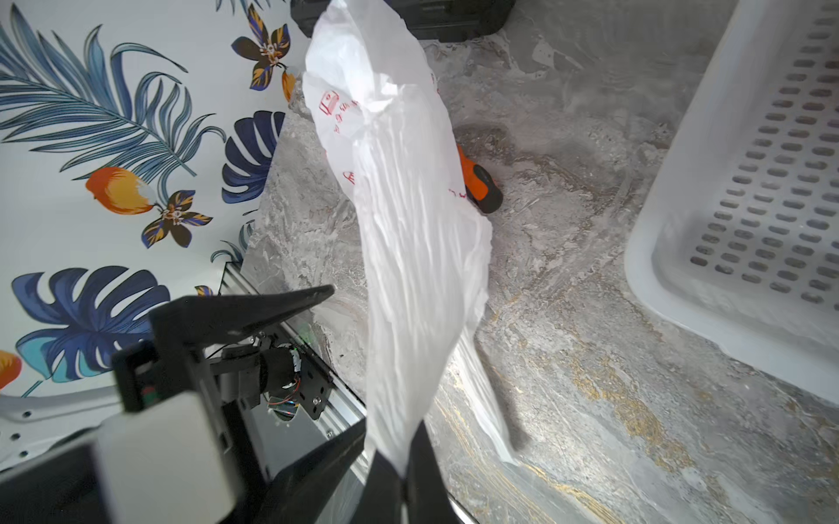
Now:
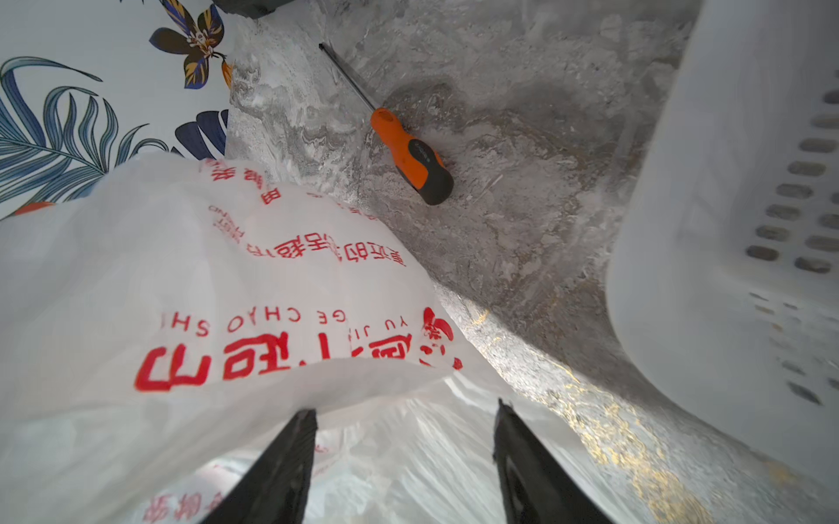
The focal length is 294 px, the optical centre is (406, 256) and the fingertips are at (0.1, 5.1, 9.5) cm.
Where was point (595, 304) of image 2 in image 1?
[598, 290]
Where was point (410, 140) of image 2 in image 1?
[474, 164]
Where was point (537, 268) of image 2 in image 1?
[559, 264]
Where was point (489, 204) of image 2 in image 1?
[527, 217]
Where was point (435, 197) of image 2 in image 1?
[489, 207]
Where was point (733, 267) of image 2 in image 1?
[684, 267]
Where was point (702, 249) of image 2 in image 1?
[667, 257]
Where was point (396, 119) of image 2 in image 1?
[460, 148]
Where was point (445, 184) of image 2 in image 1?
[498, 199]
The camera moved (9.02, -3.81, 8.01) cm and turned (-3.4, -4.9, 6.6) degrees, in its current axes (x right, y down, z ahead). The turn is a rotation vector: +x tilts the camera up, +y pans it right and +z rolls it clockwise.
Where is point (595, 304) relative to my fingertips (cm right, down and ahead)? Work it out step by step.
In image 1: (598, 290)
Lens distortion: small
Corrected for the turn = (598, 290) rotated by (3.4, 4.9, -6.6) degrees = (637, 249)
Parallax in y = 249 − 304 = -55 px
Pixels from centre = 249 − 256 = -7 px
Depth = (focal length × move down − pixels from centre × move ahead) / parallax = (294 × (-3.81) − (-7) × 8.01) / (-55) = (-1120.14 − (-56.07)) / (-55) = -1064.07 / (-55) = 19.3 cm
Right of the camera ≈ 12.5 cm
Down from the camera ≈ 2.9 cm
Offset = (right, down, depth) − fingertips = (12.5, 2.9, 19.3) − (0.1, 5.1, 9.5) = (12.4, -2.2, 9.8) cm
Would the fingertips close on that exact spot? no
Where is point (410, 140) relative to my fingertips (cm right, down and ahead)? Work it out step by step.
In image 1: (474, 164)
Lens distortion: small
Corrected for the turn = (474, 164) rotated by (3.4, 4.9, -6.6) degrees = (490, 133)
Parallax in x = 490 − 410 = 80 px
Pixels from centre = 490 − 406 = 84 px
Depth = (focal length × move right − pixels from centre × move ahead) / parallax = (294 × 9.02 − 84 × 8.01) / 80 = (2651.88 − 672.84) / 80 = 1979.04 / 80 = 24.7 cm
Right of the camera ≈ 0.3 cm
Down from the camera ≈ -9.1 cm
Offset = (right, down, depth) − fingertips = (0.3, -9.1, 24.7) − (0.1, 5.1, 9.5) = (0.2, -14.2, 15.2) cm
Would the fingertips close on that exact spot? no
